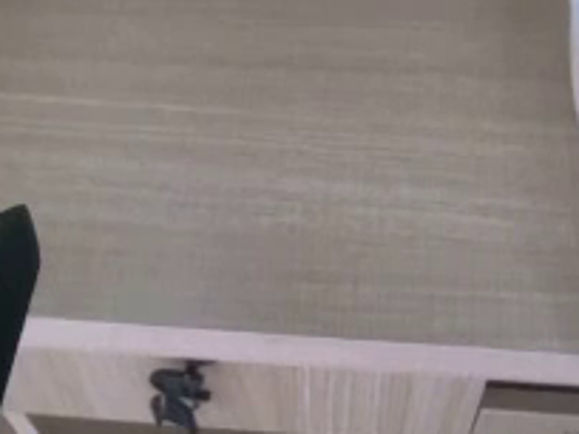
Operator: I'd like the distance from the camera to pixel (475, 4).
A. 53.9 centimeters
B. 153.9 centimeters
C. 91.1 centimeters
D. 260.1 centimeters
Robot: A
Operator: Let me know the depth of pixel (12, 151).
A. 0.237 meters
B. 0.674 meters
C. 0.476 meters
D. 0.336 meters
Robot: C
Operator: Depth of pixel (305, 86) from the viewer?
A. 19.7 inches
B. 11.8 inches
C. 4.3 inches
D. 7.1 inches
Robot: A
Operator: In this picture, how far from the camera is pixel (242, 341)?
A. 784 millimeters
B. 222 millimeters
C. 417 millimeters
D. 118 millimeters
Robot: C
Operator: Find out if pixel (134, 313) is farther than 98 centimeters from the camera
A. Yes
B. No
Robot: B
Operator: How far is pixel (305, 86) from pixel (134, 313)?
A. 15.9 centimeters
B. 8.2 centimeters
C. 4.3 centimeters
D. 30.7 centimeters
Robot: A
